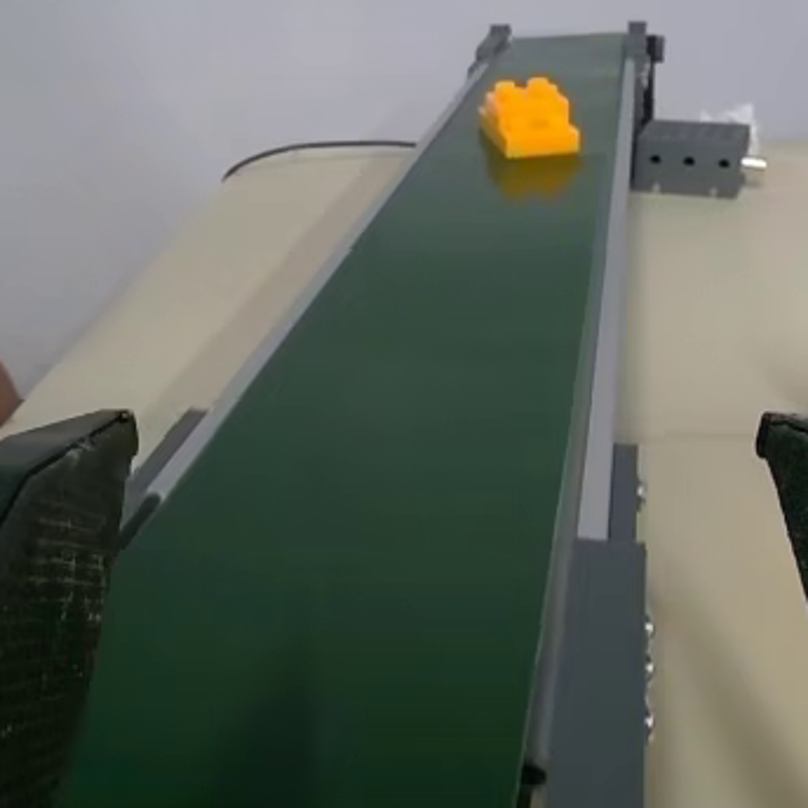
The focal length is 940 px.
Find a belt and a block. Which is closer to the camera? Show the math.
Belt: pixel (414, 501), depth ≈ 19.5 cm
Block: pixel (534, 116), depth ≈ 42.1 cm
Compare the depths: 19.5 < 42.1
Answer: belt
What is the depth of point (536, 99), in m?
0.430
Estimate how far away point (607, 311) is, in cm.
26.6
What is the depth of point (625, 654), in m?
0.149
